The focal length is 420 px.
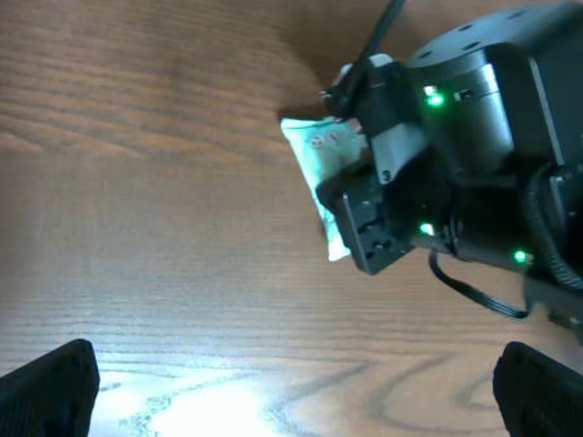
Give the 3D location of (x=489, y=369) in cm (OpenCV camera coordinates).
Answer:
(20.2, 15.4, 42.4)

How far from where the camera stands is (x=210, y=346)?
0.352m

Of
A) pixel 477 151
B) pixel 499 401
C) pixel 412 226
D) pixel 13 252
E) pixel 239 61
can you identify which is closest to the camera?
pixel 499 401

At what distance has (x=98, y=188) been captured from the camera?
1.084 ft

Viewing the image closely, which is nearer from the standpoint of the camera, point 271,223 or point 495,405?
point 271,223

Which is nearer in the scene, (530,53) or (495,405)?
(530,53)

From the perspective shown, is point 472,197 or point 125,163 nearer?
point 472,197

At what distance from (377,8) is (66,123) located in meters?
0.295

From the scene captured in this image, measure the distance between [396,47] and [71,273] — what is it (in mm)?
351

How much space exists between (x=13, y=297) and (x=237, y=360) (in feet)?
0.590

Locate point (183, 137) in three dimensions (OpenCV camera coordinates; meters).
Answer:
(-0.089, -0.068, 0.348)

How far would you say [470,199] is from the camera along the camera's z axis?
21.6 cm

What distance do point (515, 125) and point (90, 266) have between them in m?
0.304

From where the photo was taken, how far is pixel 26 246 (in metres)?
0.316

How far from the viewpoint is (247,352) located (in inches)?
14.16

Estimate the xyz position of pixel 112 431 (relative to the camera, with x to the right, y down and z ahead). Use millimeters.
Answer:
(-141, 168, 330)

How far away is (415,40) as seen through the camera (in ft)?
1.337

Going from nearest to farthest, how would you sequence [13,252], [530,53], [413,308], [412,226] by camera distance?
[530,53]
[412,226]
[13,252]
[413,308]

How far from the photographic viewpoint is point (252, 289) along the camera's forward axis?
0.361m

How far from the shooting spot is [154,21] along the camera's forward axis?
0.343 m

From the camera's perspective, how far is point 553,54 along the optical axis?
5.84 inches

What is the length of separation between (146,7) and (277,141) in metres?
0.153

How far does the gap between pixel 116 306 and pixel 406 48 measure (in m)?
0.351
